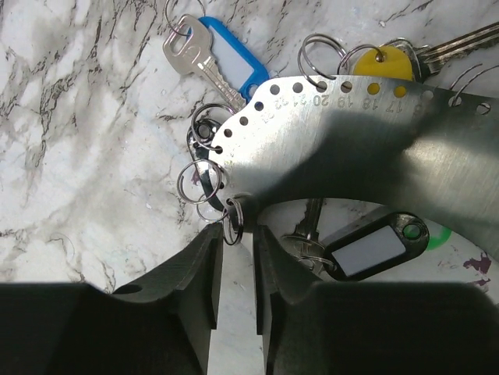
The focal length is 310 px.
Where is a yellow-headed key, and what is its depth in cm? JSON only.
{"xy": [383, 65], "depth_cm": 11.8}
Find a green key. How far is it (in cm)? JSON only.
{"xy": [441, 237], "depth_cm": 13.3}
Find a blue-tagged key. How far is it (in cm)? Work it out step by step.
Position in the image: (222, 58)
Endpoints: (217, 63), (240, 42)
Apparent size = √((240 − 217)² + (63 − 42)²) = 31 px
Actual size ≈ 1.5 cm
Distance = focal length × actual size ÷ apparent size = 310 × 1.5 ÷ 31 = 15.0 cm
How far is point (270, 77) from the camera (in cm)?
13.9
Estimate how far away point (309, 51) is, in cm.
13.1
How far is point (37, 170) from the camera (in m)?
0.199
